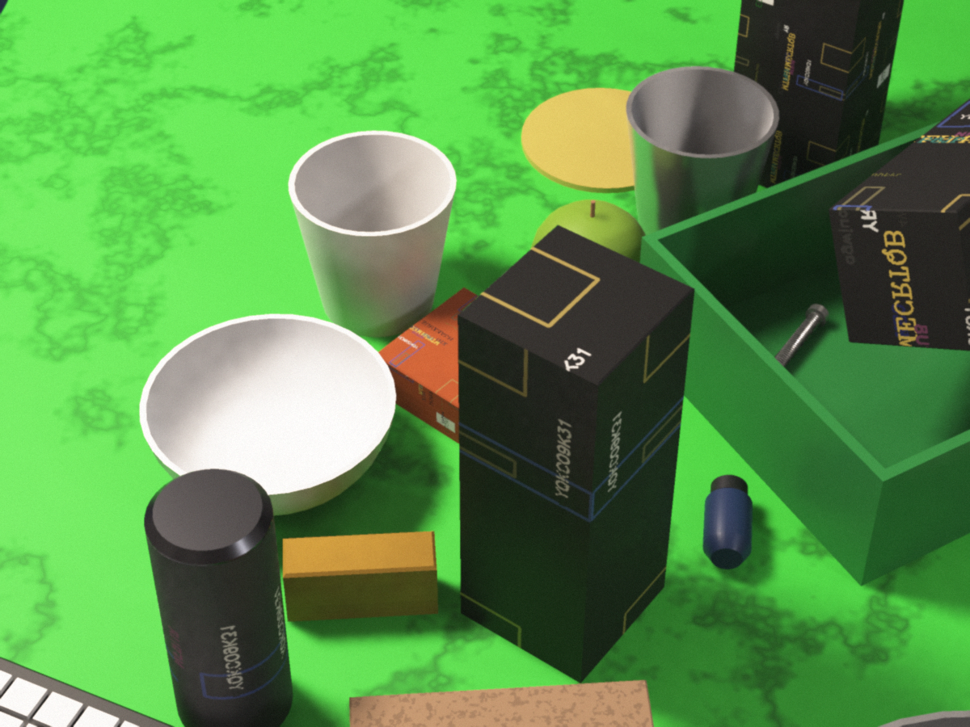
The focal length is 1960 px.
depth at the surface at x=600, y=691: 83.0 cm.
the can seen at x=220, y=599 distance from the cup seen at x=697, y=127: 45.9 cm.
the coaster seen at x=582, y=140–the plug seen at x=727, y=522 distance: 33.3 cm.
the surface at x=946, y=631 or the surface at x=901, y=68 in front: The surface at x=946, y=631.
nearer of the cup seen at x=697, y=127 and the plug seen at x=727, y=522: The plug.
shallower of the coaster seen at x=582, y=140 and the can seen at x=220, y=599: The can.
